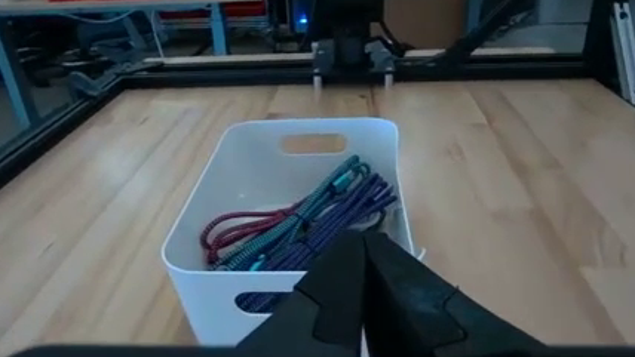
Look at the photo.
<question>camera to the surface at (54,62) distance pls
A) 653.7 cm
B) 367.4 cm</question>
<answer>B</answer>
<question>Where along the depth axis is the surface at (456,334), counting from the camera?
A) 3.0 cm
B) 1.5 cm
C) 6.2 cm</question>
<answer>C</answer>
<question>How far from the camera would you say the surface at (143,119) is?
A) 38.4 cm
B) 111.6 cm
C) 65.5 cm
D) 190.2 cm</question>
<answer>C</answer>
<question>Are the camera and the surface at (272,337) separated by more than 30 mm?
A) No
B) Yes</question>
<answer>B</answer>
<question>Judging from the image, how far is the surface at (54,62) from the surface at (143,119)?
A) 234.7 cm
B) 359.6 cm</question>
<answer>B</answer>
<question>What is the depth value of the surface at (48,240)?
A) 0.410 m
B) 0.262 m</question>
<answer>A</answer>
